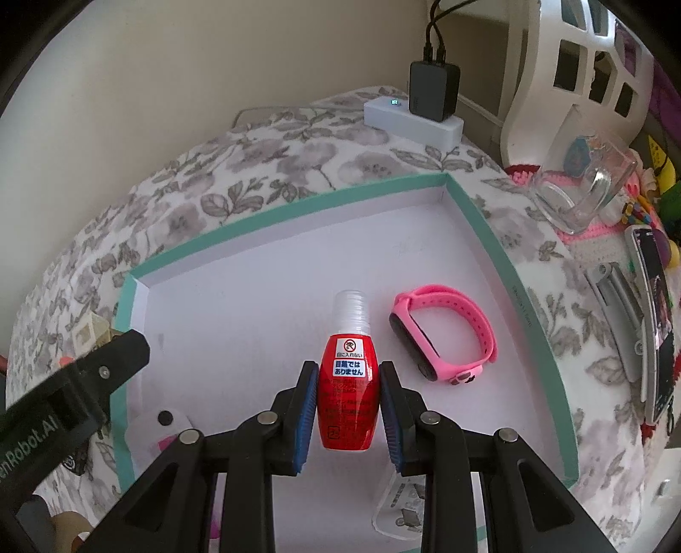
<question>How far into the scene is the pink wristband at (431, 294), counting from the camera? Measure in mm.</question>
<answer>147 millimeters</answer>
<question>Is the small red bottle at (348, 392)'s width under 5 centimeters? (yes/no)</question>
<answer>yes</answer>
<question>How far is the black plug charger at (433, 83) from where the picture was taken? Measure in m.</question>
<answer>0.178 meters</answer>
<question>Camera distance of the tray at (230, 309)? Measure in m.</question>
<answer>0.179 meters</answer>
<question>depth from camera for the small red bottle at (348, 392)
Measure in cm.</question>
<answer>10.2 centimeters</answer>
